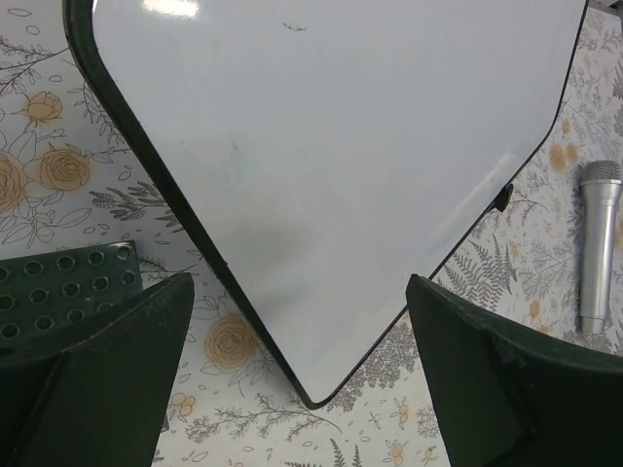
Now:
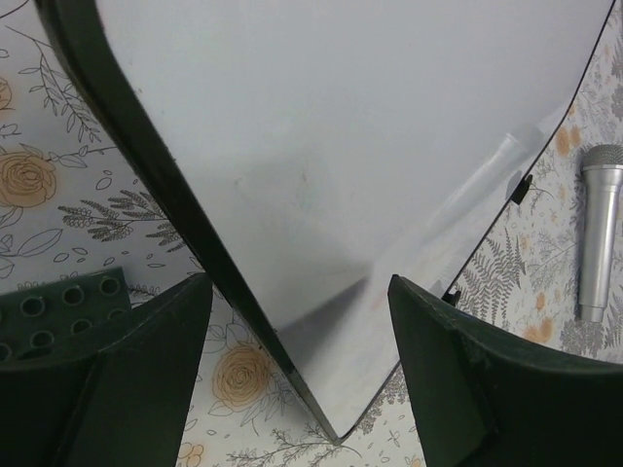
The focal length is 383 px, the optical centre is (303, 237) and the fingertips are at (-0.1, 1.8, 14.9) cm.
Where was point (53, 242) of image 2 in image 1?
[84, 218]
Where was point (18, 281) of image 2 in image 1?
[57, 245]
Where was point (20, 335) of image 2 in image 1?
[55, 284]
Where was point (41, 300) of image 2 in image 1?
[72, 258]
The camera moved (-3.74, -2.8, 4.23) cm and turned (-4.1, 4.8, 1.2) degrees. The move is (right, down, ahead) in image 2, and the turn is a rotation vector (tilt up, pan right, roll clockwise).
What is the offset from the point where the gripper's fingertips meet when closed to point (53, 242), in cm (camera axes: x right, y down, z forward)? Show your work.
Same point in image 1: (84, 218)
Lens distortion: small
Without the rotation = (84, 218) rotated by (4.1, -4.8, -1.2) degrees = (37, 194)
Disparity in y = 194 − 242 = -48 px
Pixels from centre = 194 − 237 = -43 px
Depth = (focal length × move down − pixels from centre × move ahead) ÷ disparity = (383 × (-2.8) − (-43) × 4.23) ÷ (-48) = (-1072.4 − (-181.89)) ÷ (-48) = -890.51 ÷ (-48) = 18.6 cm
Right of the camera ≈ -12.4 cm
Down from the camera ≈ 0.3 cm
Offset = (right, down, depth) − fingertips = (-12.4, 0.3, 18.6) − (-0.1, 1.8, 14.9) = (-12.3, -1.5, 3.7) cm
Between the fingers? no
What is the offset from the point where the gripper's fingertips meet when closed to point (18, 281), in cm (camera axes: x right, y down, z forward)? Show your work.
Same point in image 1: (57, 245)
Lens distortion: small
Without the rotation = (57, 245) rotated by (4.1, -4.8, -1.2) degrees = (9, 223)
Disparity in y = 223 − 281 = -58 px
Pixels from centre = 223 − 237 = -14 px
Depth = (focal length × move down − pixels from centre × move ahead) ÷ disparity = (383 × (-2.8) − (-14) × 4.23) ÷ (-58) = (-1072.4 − (-59.22)) ÷ (-58) = -1013.18 ÷ (-58) = 17.5 cm
Right of the camera ≈ -13.2 cm
Down from the camera ≈ 2.1 cm
Offset = (right, down, depth) − fingertips = (-13.2, 2.1, 17.5) − (-0.1, 1.8, 14.9) = (-13.1, 0.3, 2.6) cm
Between the fingers? no
